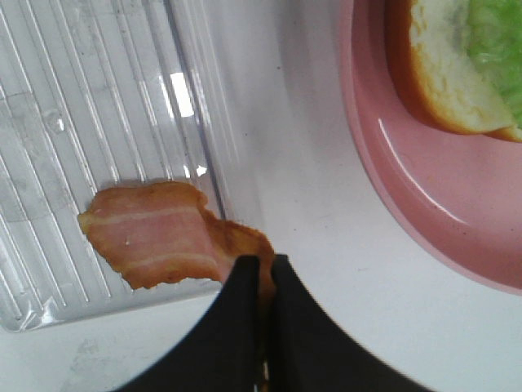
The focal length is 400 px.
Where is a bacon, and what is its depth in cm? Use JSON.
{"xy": [155, 232], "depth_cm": 17.5}
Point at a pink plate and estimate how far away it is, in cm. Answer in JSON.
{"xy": [450, 187], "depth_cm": 17.6}
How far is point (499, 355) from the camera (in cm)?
21.2
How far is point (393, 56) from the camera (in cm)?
14.7
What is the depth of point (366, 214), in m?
0.18
